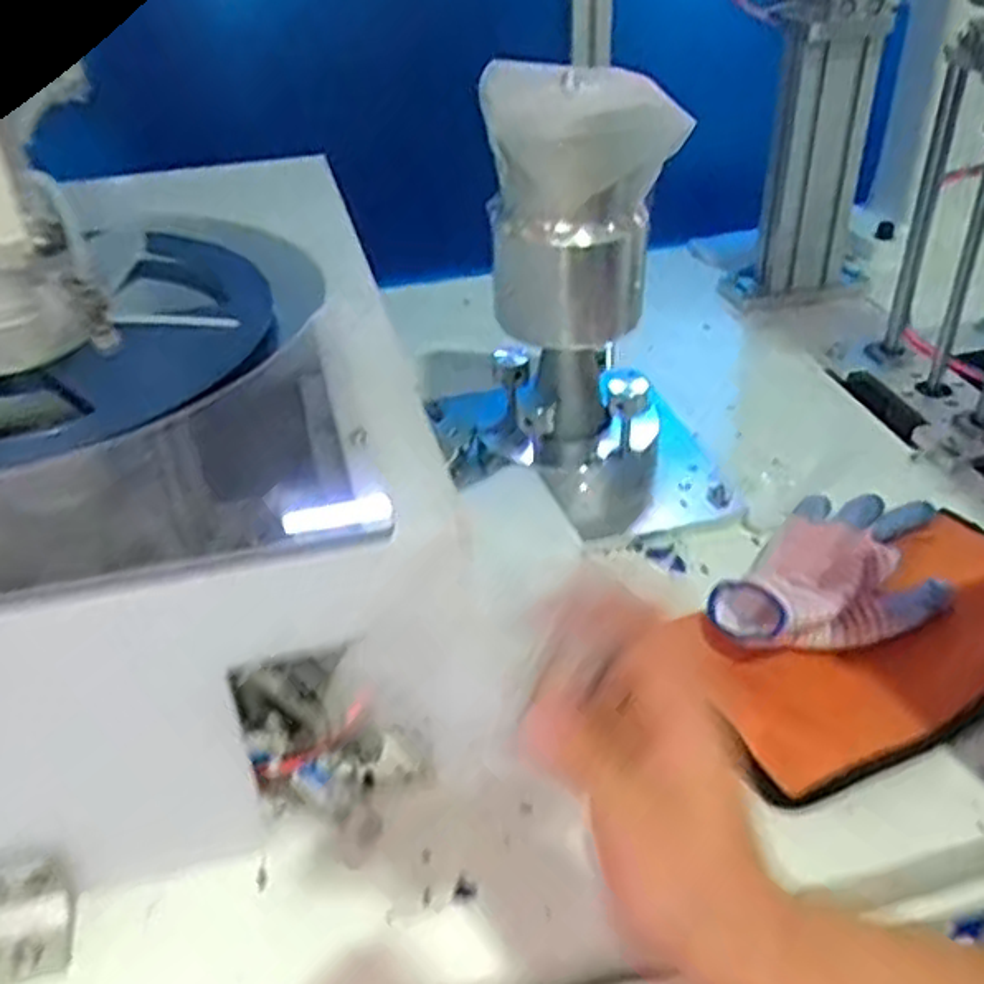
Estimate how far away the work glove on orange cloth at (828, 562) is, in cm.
62.8
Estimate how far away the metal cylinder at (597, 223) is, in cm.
66.5
